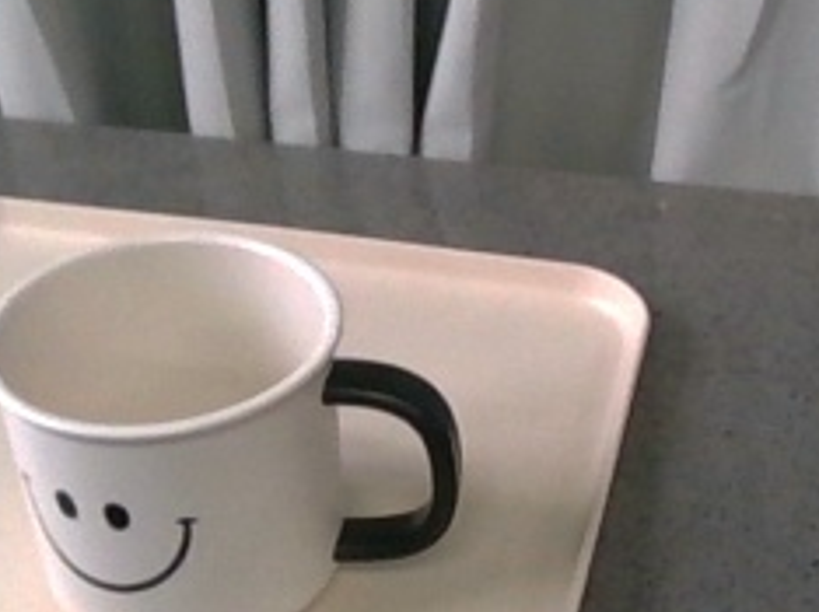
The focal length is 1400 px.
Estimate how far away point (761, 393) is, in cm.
49.2
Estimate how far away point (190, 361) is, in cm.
42.0
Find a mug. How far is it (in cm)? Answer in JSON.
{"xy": [169, 379], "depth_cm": 42.0}
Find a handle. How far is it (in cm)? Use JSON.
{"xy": [372, 386], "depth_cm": 37.2}
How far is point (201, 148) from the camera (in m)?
0.648
